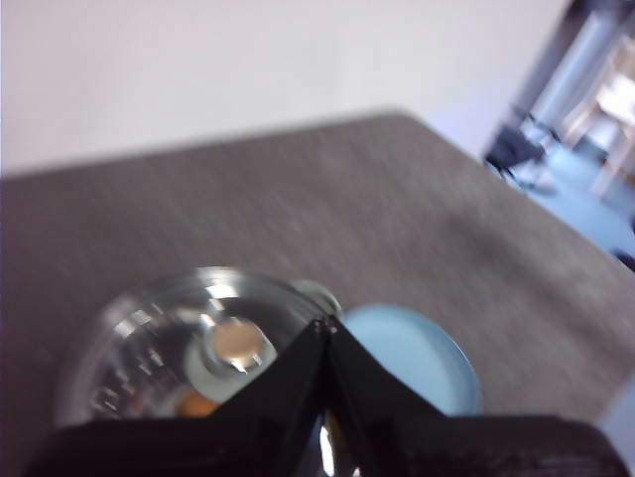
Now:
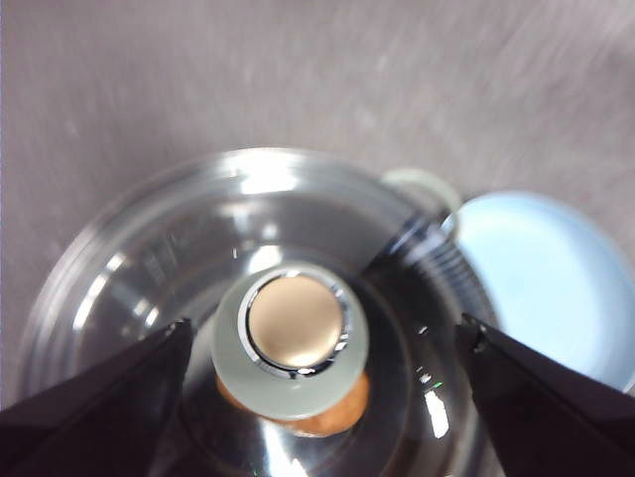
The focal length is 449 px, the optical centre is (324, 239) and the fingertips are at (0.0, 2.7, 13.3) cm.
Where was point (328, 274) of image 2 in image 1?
[256, 324]
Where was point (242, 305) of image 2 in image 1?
[208, 337]
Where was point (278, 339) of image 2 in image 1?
[227, 350]
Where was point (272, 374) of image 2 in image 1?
[222, 371]
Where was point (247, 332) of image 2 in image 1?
[211, 347]
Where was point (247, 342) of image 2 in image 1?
[211, 352]
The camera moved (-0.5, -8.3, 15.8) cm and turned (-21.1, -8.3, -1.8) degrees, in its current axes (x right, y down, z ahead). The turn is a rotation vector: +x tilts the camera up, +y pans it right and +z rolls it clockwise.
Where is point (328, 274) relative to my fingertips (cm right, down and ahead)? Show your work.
Same point in image 1: (256, 324)
Lens distortion: small
Corrected for the turn = (256, 324) rotated by (21.1, 8.3, 1.8) degrees = (322, 155)
Disparity in y = 155 − 274 = -119 px
Pixels from centre = 155 − 239 = -84 px
Depth = (focal length × move down − pixels from centre × move ahead) ÷ disparity = (449 × (-8.3) − (-84) × 15.8) ÷ (-119) = (-3726.7 − (-1327.2)) ÷ (-119) = -2399.5 ÷ (-119) = 20.2 cm
Right of the camera = (x − centre x) × depth ÷ focal length = (328 − 324) × 20.2 ÷ 449 = 0.2 cm
Down from the camera = (y − centre y) × depth ÷ focal length = (274 − 239) × 20.2 ÷ 449 = 1.6 cm
From the fingertips = (right, down, depth) − fingertips = (0.2, 1.6, 20.2) − (0.0, 2.7, 13.3) = (0.2, -1.1, 6.9) cm
Between the fingers? no
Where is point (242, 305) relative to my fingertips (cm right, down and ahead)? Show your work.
Same point in image 1: (208, 337)
Lens distortion: small
Corrected for the turn = (208, 337) rotated by (21.1, 8.3, 1.8) degrees = (276, 166)
Disparity in y = 166 − 305 = -139 px
Pixels from centre = 166 − 239 = -73 px
Depth = (focal length × move down − pixels from centre × move ahead) ÷ disparity = (449 × (-8.3) − (-73) × 15.8) ÷ (-139) = (-3726.7 − (-1153.4)) ÷ (-139) = -2573.3 ÷ (-139) = 18.5 cm
Right of the camera = (x − centre x) × depth ÷ focal length = (242 − 324) × 18.5 ÷ 449 = -3.4 cm
Down from the camera = (y − centre y) × depth ÷ focal length = (305 − 239) × 18.5 ÷ 449 = 2.7 cm
From the fingertips = (right, down, depth) − fingertips = (-3.4, 2.7, 18.5) − (0.0, 2.7, 13.3) = (-3.4, 0.0, 5.2) cm
Between the fingers? no
